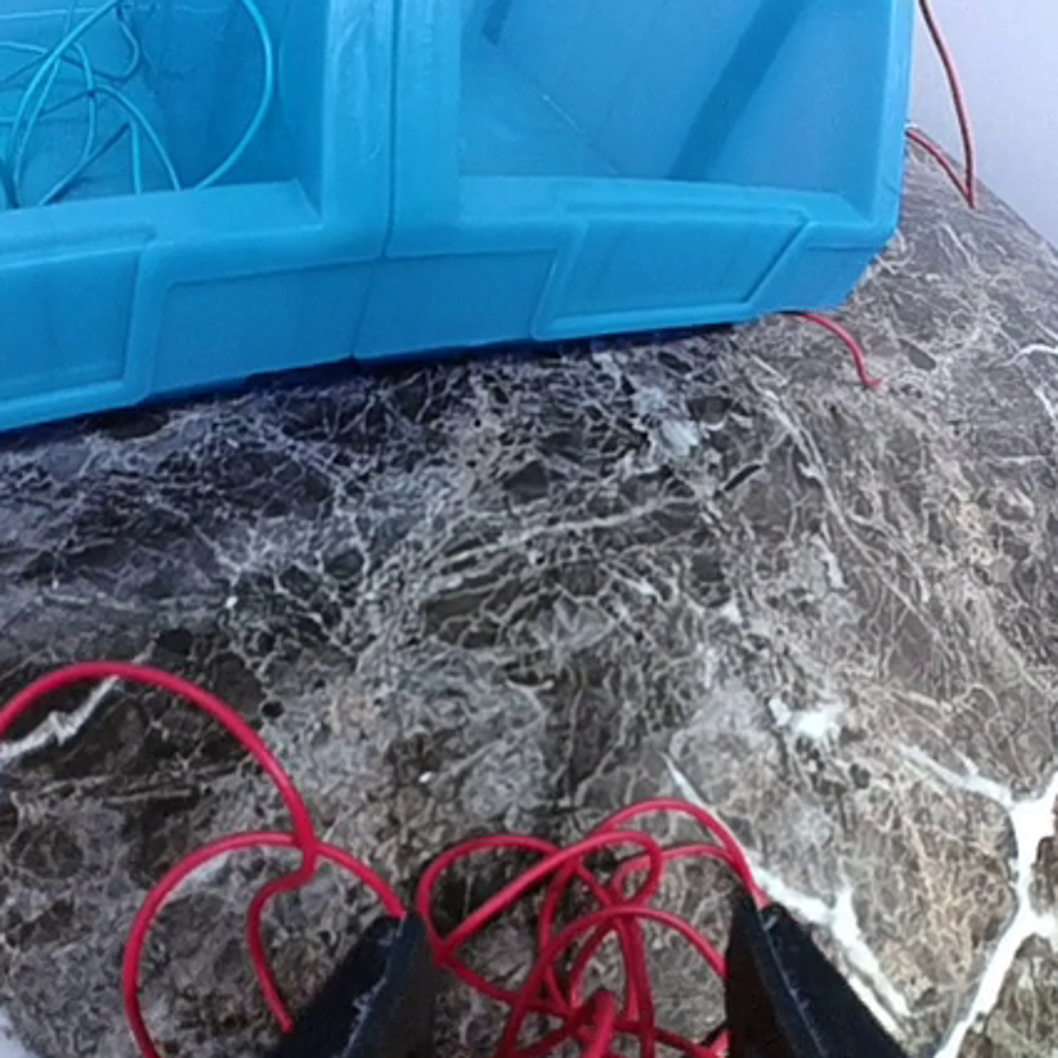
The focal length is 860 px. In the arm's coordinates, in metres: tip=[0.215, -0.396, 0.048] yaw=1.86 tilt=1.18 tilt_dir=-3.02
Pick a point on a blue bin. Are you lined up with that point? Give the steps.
Blue bin: at (125, 150)
Spot straight below the gripper: (511, 983)
Gap right in the picture ≈ -0.122 m
Gap up in the picture ≈ 0.186 m
Picture right, in the arm's axes = (cos(yaw), sin(yaw)) = (cos(1.86), sin(1.86)) = (-0.285, 0.958)
Picture up, in the arm's axes = (-sin(yaw), cos(yaw)) = (-0.958, -0.285)
Move = gap right × picture right + gap up × picture up = -0.122 × (-0.285, 0.958) + 0.186 × (-0.958, -0.285) = (-0.143, -0.170) m
Target = tip + move = (0.215, -0.396) + (-0.143, -0.170) = (0.072, -0.566) m
Distance to move = √((-0.143)² + (-0.170)²) = 0.222 m
Lined up (within 0.02 m)? 0.222 ≥ 0.02, so no
